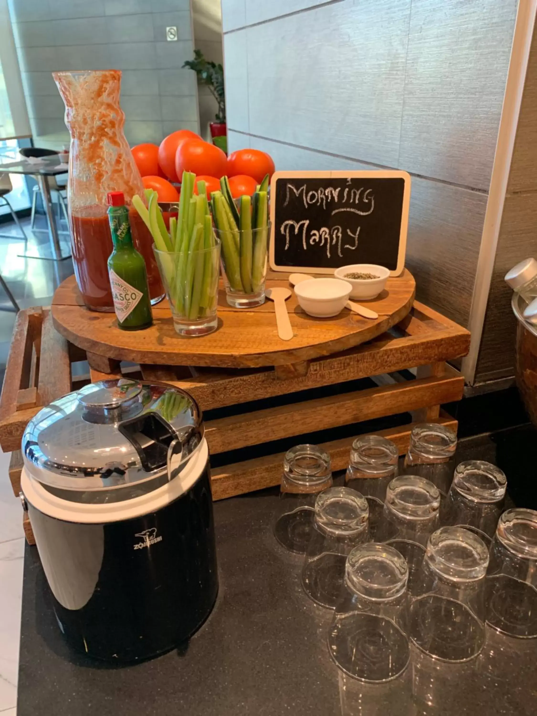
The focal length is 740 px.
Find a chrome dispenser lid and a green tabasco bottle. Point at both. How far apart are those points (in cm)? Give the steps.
Chrome dispenser lid: at (112, 435), depth ≈ 57.4 cm
Green tabasco bottle: at (127, 270), depth ≈ 74.1 cm
Offset across the image ≈ 15.0 cm
Depth offset = 74.1 - 57.4 = 16.7 cm
Total distance = sqrt(offset across the image^2 + depth offset^2) = sqrt(15.0^2 + 16.7^2) = 22.4 cm
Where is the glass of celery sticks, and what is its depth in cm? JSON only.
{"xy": [187, 258], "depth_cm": 73.8}
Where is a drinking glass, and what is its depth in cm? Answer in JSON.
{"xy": [372, 615], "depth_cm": 65.3}
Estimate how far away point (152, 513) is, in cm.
57.6
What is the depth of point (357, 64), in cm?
99.5
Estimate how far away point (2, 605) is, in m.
0.872
